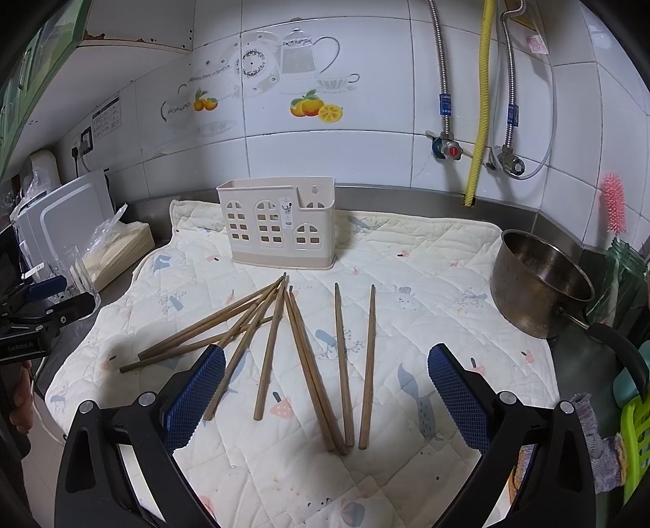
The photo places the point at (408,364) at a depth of 9.9 inches.
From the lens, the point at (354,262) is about 17.0 inches away.
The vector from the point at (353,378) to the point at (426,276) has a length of 9.0 inches.
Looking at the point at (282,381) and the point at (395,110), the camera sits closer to the point at (282,381).
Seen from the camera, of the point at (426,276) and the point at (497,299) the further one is the point at (426,276).
